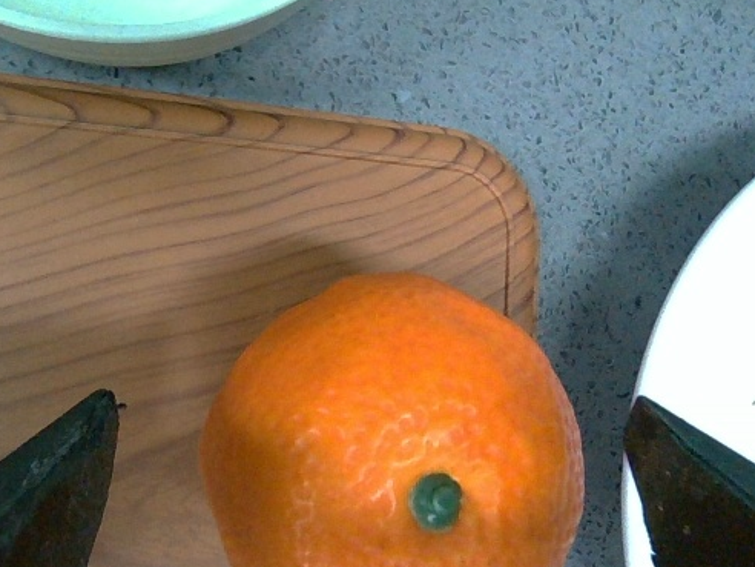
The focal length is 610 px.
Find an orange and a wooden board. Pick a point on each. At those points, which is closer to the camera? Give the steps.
Orange: at (393, 460), depth ≈ 9.4 cm
Wooden board: at (36, 245), depth ≈ 15.1 cm
Depths: 9.4 < 15.1
Closer: orange
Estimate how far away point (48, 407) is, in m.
0.15
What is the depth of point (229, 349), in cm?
15.9
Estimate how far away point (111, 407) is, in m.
0.10
